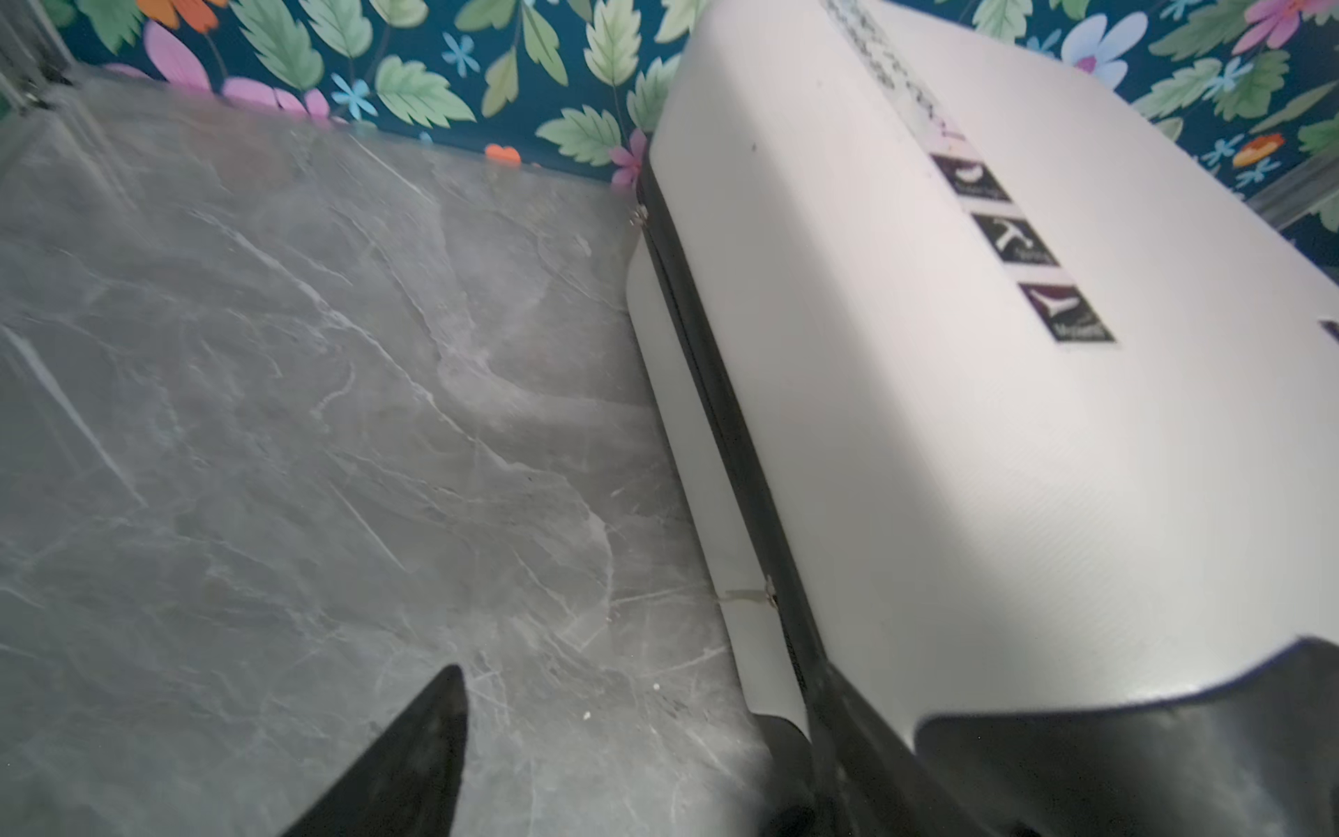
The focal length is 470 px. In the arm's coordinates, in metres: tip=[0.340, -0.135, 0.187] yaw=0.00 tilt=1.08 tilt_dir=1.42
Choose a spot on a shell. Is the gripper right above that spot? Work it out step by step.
Shell: at (978, 434)
Going straight down, the gripper lands at: (549, 733)
Gap right in the picture ≈ 0.078 m
Gap up in the picture ≈ 0.052 m
Picture right, in the arm's axes = (cos(yaw), sin(yaw)) = (cos(0.00), sin(0.00)) = (1.000, 0.000)
Picture up, in the arm's axes = (-sin(yaw), cos(yaw)) = (0.000, 1.000)
Move = gap right · picture right + gap up · picture up = 0.078 · (1.000, 0.000) + 0.052 · (0.000, 1.000) = (0.078, 0.052) m
New position = tip + move = (0.340, -0.135) + (0.078, 0.052) = (0.418, -0.083) m
Length of the move = √(0.078² + 0.052²) = 0.094 m
Lined up (within 0.02 m)? 0.094 ≥ 0.02, so no
